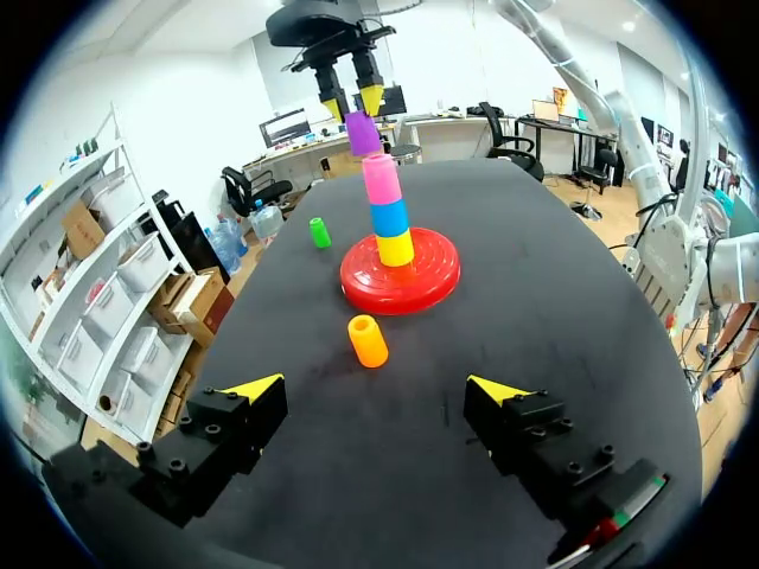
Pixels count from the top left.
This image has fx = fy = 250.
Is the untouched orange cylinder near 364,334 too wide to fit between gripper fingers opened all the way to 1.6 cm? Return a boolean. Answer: True
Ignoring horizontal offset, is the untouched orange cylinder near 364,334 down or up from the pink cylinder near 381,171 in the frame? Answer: Down.
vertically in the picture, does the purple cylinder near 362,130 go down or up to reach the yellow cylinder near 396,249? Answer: Down.
